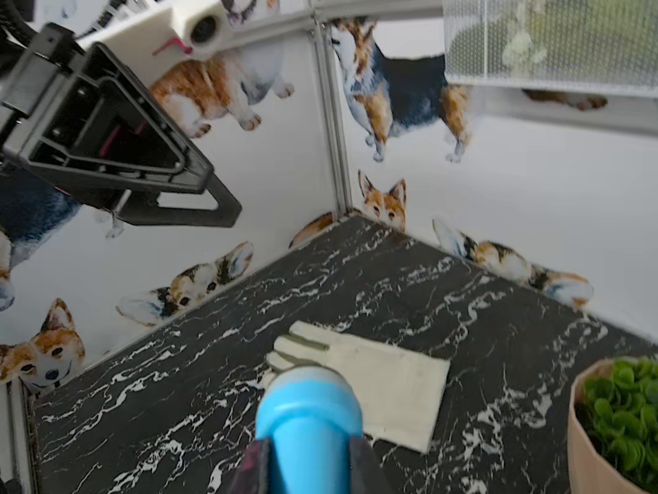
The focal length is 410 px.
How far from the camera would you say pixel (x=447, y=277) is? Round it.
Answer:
Estimated at 29 inches.
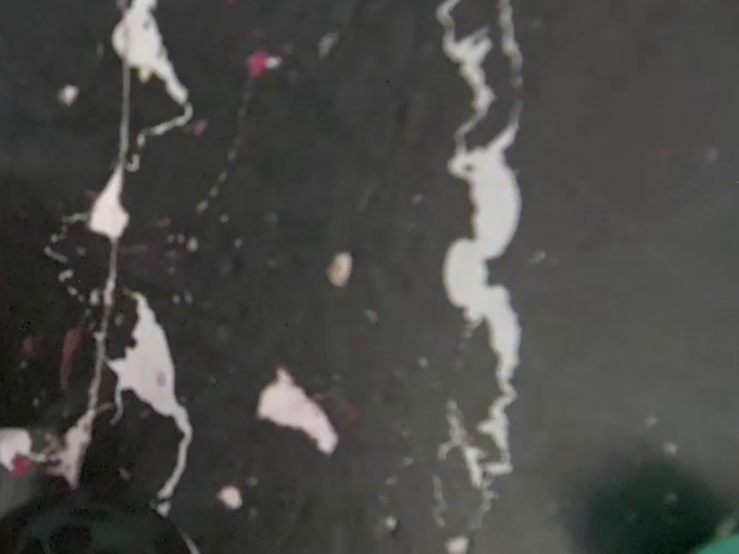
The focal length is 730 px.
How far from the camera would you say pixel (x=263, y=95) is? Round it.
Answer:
Estimated at 3 inches.
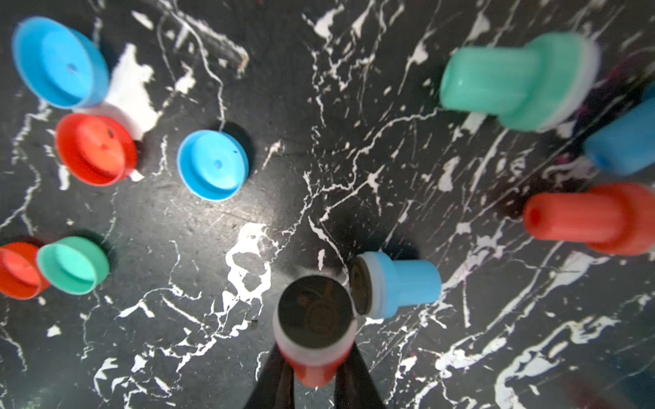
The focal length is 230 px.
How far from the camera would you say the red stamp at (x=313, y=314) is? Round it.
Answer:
Estimated at 3 inches.
